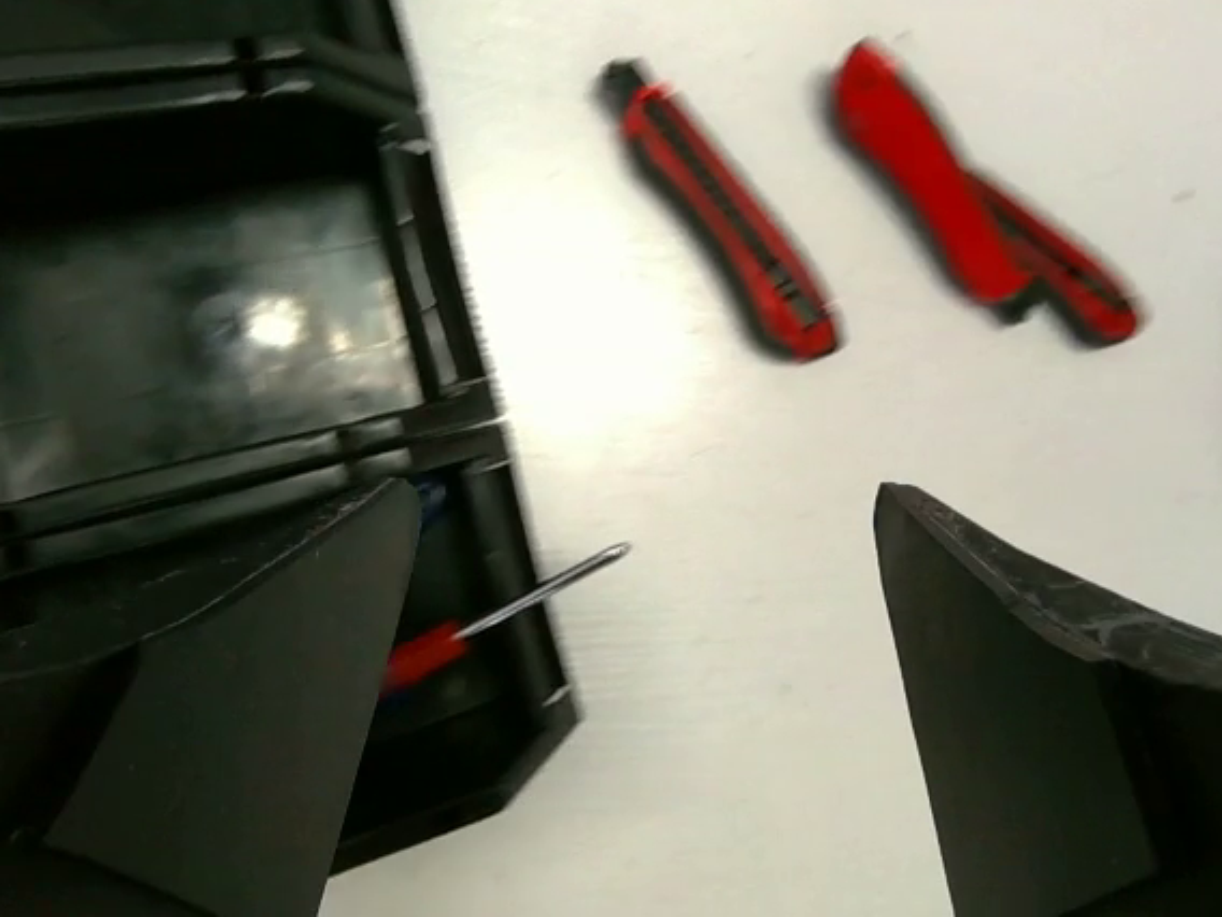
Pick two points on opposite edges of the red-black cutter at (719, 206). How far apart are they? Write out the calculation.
True size ≈ 15.6 cm
Opposite edges: (620, 60), (821, 355)
Size in the image = √((821 − 620)² + (355 − 60)²) = 357 px
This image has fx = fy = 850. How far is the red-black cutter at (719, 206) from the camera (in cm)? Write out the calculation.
Depth = focal length × true size ÷ size in the image = 850 × 15.6 ÷ 357 = 37.1 cm
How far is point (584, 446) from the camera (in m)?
0.36
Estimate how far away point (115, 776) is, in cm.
7.2
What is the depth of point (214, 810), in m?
0.09
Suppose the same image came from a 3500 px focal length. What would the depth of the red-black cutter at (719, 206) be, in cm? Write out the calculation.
Depth = focal length × true size ÷ size in the image = 3500 × 15.6 ÷ 357 = 152.9 cm
